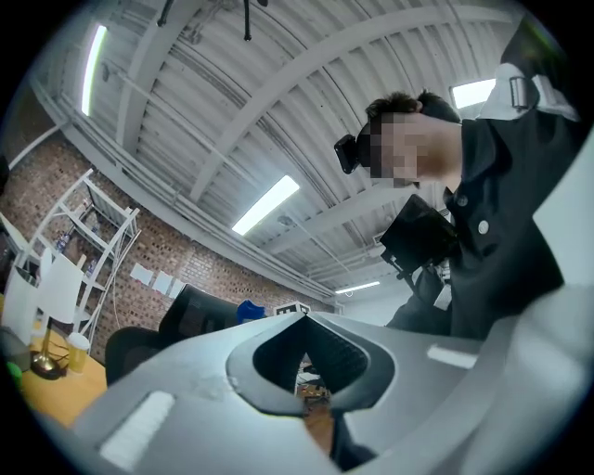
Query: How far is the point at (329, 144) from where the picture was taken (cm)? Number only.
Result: 143
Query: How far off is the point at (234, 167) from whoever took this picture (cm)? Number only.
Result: 133
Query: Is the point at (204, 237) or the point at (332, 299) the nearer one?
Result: point at (204, 237)
